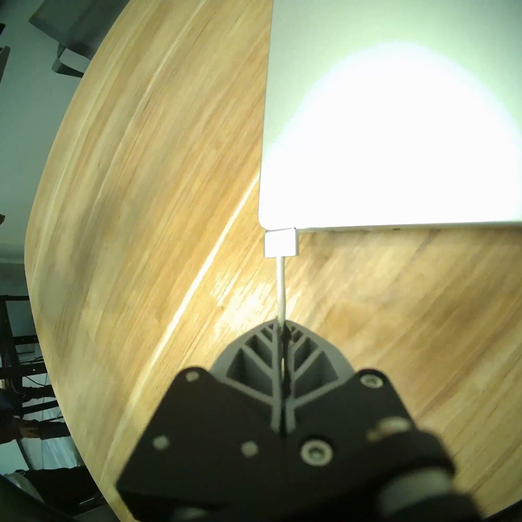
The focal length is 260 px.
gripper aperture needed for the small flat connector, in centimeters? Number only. 1.7
